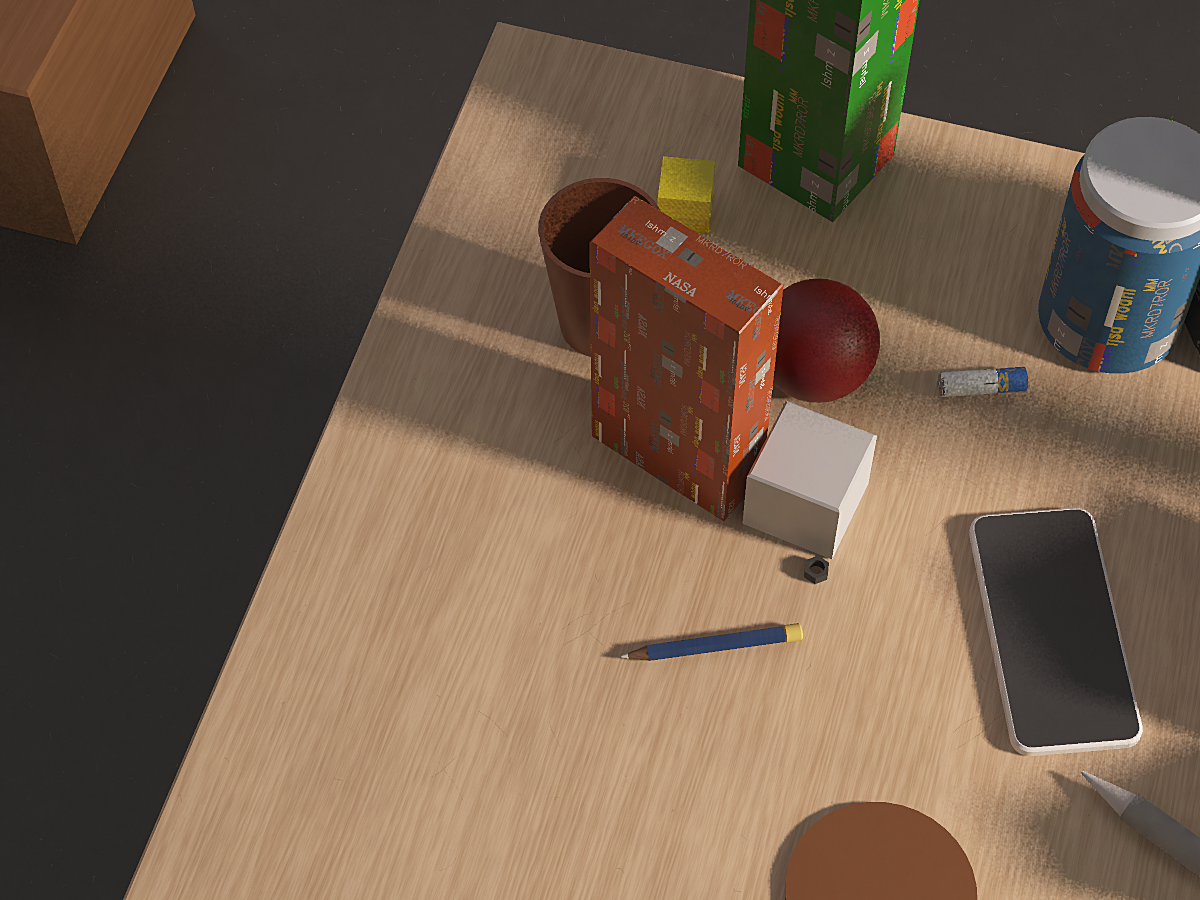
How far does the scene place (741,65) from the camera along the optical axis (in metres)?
2.669

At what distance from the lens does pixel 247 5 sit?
272.0 cm

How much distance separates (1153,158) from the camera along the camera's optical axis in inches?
49.74

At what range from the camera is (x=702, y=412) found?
123.3 cm

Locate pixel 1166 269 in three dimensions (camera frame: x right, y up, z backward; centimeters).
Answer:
(30.8, 9.8, -126.8)

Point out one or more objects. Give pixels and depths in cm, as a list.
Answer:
- ball (824,341): 129.5 cm
- phone (1054,632): 126.2 cm

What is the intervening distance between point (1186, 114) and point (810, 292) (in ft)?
4.779

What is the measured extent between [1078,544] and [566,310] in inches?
12.41

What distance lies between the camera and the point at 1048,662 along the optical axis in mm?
1253

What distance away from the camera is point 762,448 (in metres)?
1.272

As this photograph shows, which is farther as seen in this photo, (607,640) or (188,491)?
(188,491)

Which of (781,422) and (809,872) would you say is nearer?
(809,872)

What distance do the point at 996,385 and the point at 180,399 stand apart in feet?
4.184

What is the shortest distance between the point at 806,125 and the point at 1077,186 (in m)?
0.173

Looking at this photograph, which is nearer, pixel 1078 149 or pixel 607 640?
pixel 607 640

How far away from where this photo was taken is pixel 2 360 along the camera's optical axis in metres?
2.458

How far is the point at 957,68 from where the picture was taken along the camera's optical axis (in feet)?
8.743

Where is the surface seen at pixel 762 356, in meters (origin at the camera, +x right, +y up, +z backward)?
(0.084, 0.048, -1.202)
